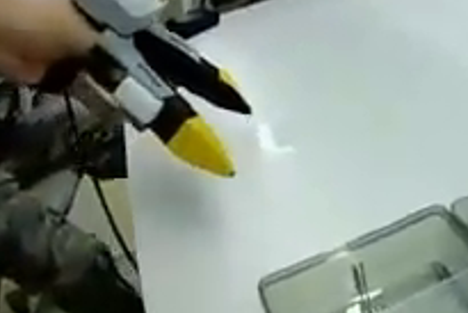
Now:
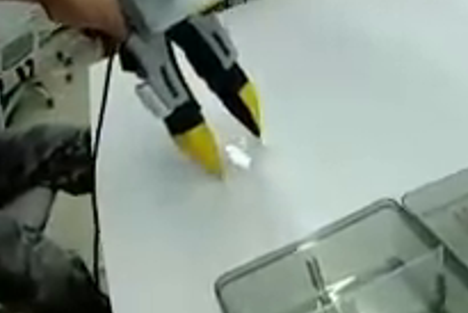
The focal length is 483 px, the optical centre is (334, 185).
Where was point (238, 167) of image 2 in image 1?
[275, 166]
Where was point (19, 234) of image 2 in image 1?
[43, 216]
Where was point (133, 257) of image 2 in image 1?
[170, 250]
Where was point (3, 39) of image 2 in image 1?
hidden
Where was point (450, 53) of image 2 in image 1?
out of view
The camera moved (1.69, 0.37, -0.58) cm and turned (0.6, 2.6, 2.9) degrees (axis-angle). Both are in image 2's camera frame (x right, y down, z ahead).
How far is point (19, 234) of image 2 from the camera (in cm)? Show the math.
In image 1: (43, 216)
Lens distortion: too large to triangulate
Depth by eye ≈ 71.9 cm
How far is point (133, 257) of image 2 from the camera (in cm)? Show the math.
In image 1: (170, 250)
Lens distortion: too large to triangulate
Depth by eye ≈ 35.4 cm
